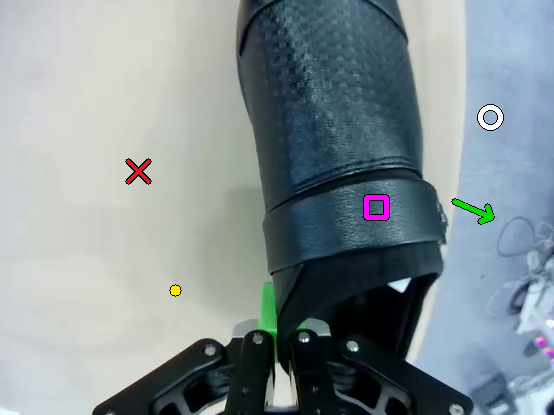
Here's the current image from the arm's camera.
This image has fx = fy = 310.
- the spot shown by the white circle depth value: 1.03 metres
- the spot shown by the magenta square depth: 0.10 metres
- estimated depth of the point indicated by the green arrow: 1.24 metres
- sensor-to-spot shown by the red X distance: 0.18 metres
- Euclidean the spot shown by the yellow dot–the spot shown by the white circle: 1.33 metres
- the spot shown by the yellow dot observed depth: 0.23 metres
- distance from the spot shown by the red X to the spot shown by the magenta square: 0.15 metres
